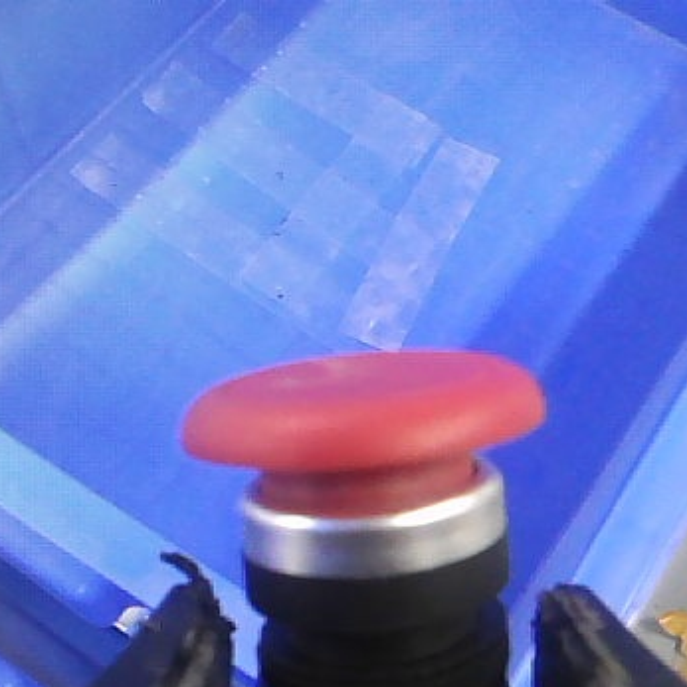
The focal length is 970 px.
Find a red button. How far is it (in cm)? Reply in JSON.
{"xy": [363, 434], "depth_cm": 8.4}
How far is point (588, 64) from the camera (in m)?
0.52
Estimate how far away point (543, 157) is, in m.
0.50
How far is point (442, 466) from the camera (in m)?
0.09
